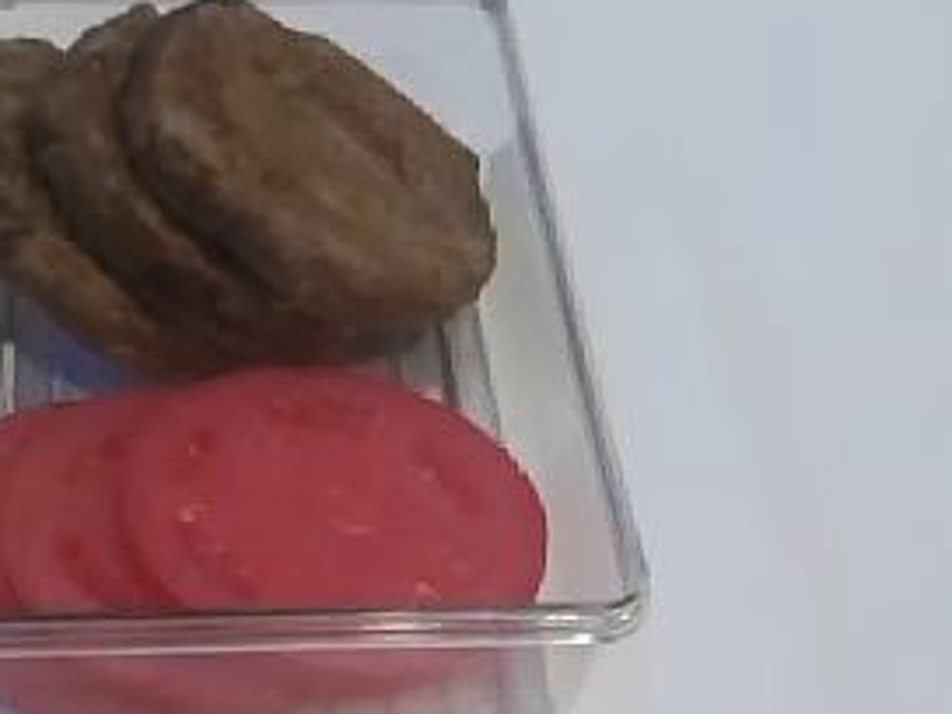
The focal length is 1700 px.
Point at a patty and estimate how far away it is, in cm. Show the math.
Pixel: (267, 141)
Edge pixels: (141, 43), (473, 295)
Span in pixels = √((473 - 141)² + (295 - 43)²) = 417 px
Actual span ≈ 8.7 cm
Depth = focal length · actual span / span in pixels = 1700 · 8.7 / 417 = 35.5 cm
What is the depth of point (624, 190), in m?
0.432
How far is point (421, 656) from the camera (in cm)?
29.7
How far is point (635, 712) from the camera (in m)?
0.332
